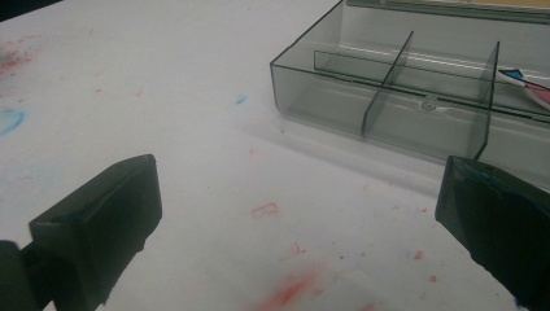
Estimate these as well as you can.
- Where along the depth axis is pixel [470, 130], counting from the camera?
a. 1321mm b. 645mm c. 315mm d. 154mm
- d. 154mm
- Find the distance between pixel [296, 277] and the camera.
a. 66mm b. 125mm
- b. 125mm
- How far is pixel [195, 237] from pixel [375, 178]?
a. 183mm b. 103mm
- b. 103mm
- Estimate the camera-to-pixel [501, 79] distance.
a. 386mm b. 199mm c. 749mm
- b. 199mm
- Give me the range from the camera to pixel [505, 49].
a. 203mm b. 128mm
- a. 203mm
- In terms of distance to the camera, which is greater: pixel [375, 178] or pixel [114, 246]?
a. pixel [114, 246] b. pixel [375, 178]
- b. pixel [375, 178]
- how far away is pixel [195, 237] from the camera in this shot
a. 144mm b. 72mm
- a. 144mm
